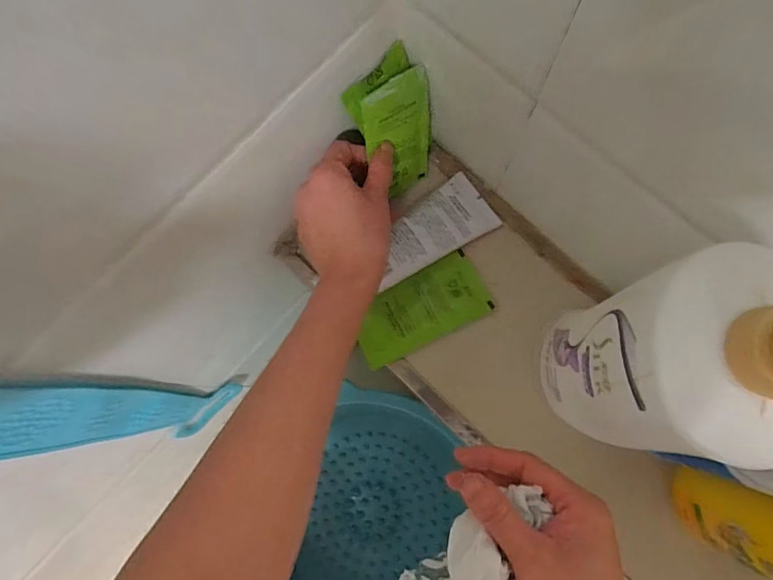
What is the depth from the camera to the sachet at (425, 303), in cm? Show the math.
Edges: (357, 341), (481, 278)
True size across the line of sight ~ 12.1 cm
Size in pixels = sqrt((481 - 357)**2 + (341 - 278)**2) = 139 px
Focal length ~ 470 px
Depth = focal length * true size / size in pixels = 470 * 12.1 / 139 = 40.9 cm
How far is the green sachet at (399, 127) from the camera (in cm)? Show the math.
Edges: (396, 75), (395, 196)
True size across the line of sight ~ 9.8 cm
Size in pixels = sqrt((396 - 395)**2 + (196 - 75)**2) = 121 px
Depth = focal length * true size / size in pixels = 470 * 9.8 / 121 = 38.1 cm
